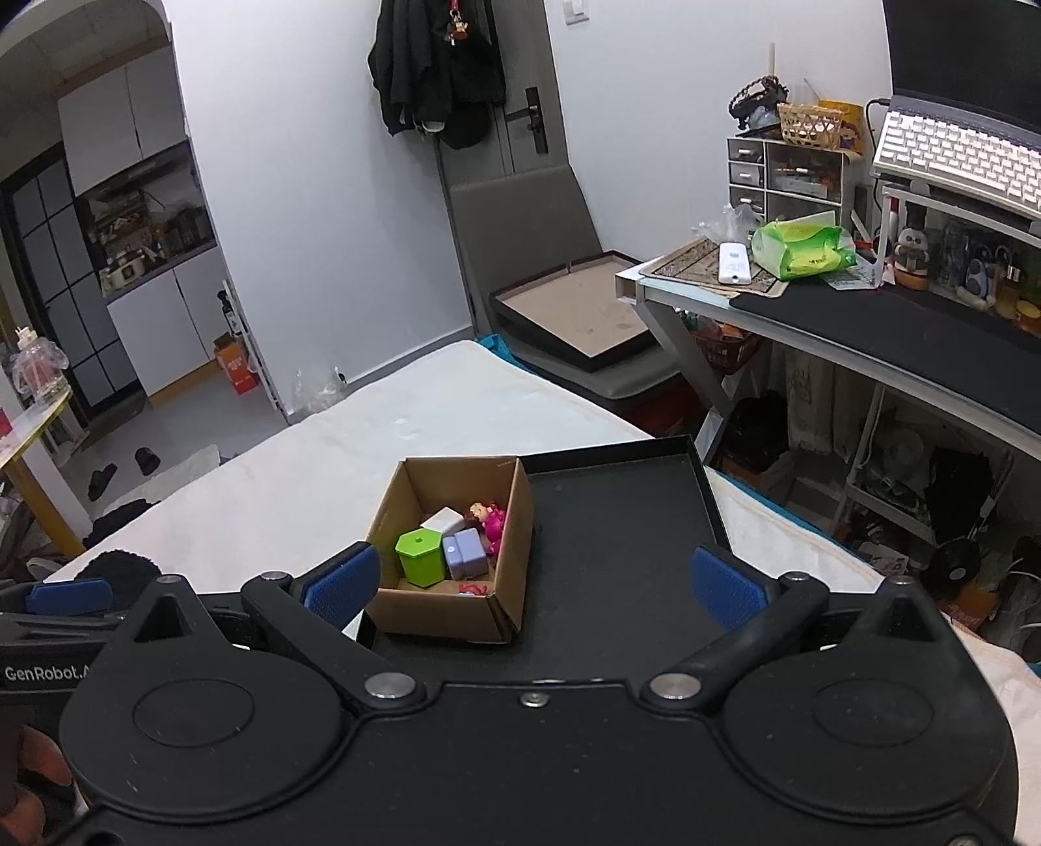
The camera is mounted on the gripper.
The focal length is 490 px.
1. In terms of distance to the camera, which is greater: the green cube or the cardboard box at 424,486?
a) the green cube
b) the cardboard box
b
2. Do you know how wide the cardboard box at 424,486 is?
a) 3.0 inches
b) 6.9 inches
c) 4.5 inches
b
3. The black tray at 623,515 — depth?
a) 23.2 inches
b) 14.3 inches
a
